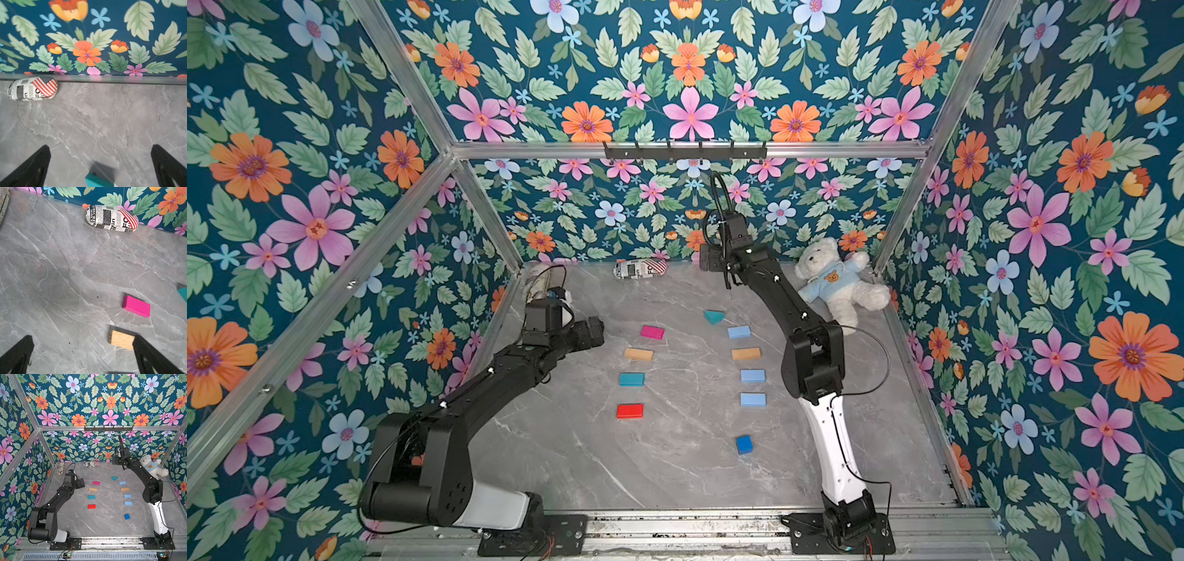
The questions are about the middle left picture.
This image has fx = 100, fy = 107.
Please estimate how far the tan block @ (122, 339) lies ahead of the gripper tips along its pointing axis.
Answer:
7.2 cm
Robot, how far forward along the gripper's axis is the magenta block @ (136, 305) from your fingertips?
Answer:
12.4 cm
Relative to my fingertips, how far to the side is the magenta block @ (136, 305)?
Answer:
right 11.4 cm
Which way must you shift to be aligned with the tan block @ (122, 339): left or right?
Answer:
right
